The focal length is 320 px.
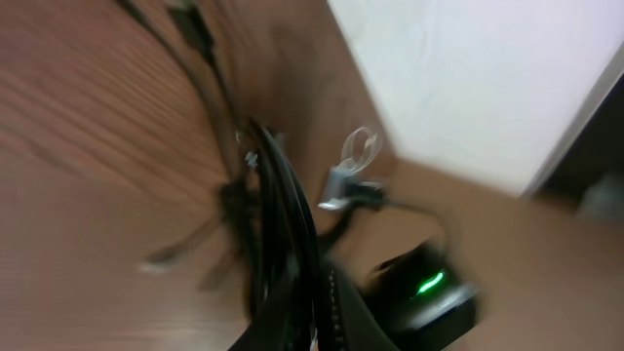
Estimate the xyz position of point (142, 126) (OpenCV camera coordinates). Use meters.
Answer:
(-0.168, -0.049, 0.308)

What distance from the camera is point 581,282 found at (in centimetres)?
75.7

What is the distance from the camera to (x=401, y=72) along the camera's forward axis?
22.21 inches

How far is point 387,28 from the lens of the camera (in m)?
0.47

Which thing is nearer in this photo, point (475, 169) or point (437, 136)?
point (437, 136)

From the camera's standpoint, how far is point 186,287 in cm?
43.1

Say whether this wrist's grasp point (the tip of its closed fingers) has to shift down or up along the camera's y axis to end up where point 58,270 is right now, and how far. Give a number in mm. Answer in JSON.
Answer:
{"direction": "down", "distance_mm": 54}

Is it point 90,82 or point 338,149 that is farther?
point 338,149

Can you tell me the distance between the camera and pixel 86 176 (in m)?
0.28

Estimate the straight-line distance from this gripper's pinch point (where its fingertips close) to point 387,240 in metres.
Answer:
0.90

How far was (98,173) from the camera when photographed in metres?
0.29

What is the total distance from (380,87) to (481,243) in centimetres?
52.8

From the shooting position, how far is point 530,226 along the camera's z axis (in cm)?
82.7

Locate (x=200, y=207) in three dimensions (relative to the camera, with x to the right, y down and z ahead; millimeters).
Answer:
(-146, 40, 404)

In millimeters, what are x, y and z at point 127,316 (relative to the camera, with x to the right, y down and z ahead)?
(-219, 164, 367)

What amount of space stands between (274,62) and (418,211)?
2.245 feet

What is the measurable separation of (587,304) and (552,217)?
8.29 inches

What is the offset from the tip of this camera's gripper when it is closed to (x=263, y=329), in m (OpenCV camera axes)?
(-0.009, -0.004, -0.035)

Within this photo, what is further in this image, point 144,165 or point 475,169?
point 475,169

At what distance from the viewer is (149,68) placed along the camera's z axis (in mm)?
295

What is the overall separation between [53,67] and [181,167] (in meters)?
0.15

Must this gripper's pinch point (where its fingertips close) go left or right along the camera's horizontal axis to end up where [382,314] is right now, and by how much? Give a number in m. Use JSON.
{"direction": "right", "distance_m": 0.050}

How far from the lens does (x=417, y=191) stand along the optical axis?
3.157 feet

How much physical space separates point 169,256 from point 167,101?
190mm

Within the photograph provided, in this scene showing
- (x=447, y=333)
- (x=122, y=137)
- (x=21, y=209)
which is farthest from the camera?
(x=122, y=137)

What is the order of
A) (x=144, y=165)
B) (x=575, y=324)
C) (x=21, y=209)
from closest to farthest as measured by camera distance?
(x=21, y=209) → (x=144, y=165) → (x=575, y=324)

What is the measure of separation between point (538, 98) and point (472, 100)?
0.334 ft
